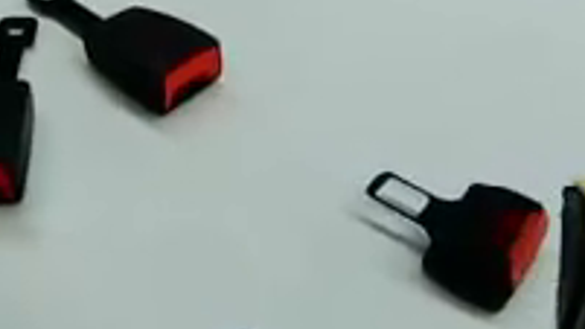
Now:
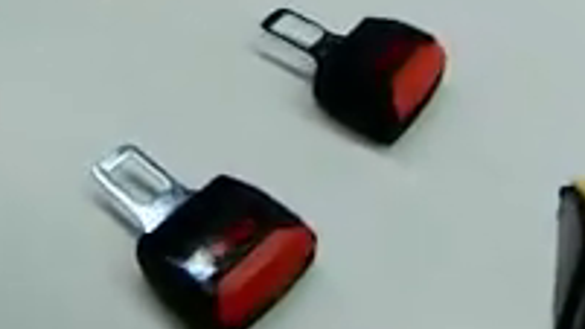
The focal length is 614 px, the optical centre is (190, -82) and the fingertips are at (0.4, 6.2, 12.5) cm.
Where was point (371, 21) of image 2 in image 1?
[478, 188]
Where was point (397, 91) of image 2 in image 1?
[513, 264]
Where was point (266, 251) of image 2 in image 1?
out of view
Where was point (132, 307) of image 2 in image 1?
out of view
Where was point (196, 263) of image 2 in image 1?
out of view
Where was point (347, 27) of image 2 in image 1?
[455, 193]
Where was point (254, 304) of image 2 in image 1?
out of view
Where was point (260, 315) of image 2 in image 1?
out of view
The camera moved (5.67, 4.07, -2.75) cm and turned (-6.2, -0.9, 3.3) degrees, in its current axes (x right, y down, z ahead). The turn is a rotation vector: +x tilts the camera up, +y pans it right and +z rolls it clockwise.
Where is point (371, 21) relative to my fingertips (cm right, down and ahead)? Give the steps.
Match in image 1: (478, 188)
Lens distortion: too large to triangulate
Depth by eye ≈ 27.2 cm
Right of the camera ≈ 8.3 cm
Down from the camera ≈ 4.8 cm
Offset = (right, down, depth) - fingertips = (8.3, 4.8, 27.2) - (0.4, 6.2, 12.5) = (7.9, -1.4, 14.7) cm
Between the fingers? no
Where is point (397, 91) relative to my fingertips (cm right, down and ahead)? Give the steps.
Match in image 1: (513, 264)
Lens distortion: too large to triangulate
Depth by eye ≈ 23.3 cm
Right of the camera ≈ 8.4 cm
Down from the camera ≈ 7.1 cm
Offset = (right, down, depth) - fingertips = (8.4, 7.1, 23.3) - (0.4, 6.2, 12.5) = (8.0, 0.9, 10.8) cm
Between the fingers? no
